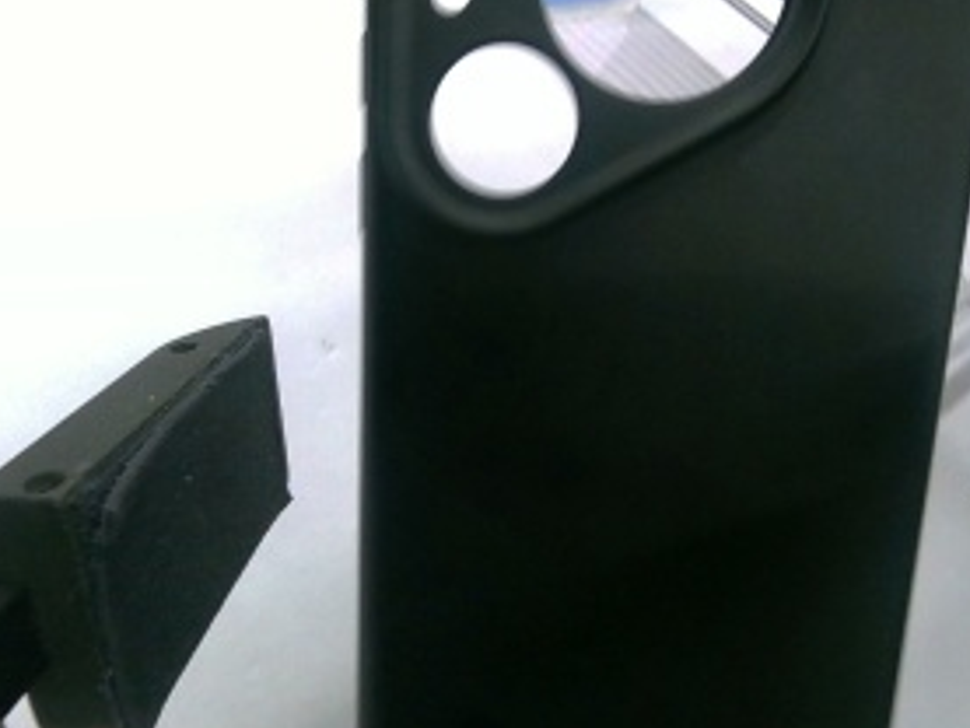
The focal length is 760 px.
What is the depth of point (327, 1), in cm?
32.4
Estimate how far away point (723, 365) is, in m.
0.10
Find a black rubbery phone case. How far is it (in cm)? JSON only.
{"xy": [660, 330], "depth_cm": 9.5}
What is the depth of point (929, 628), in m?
0.21
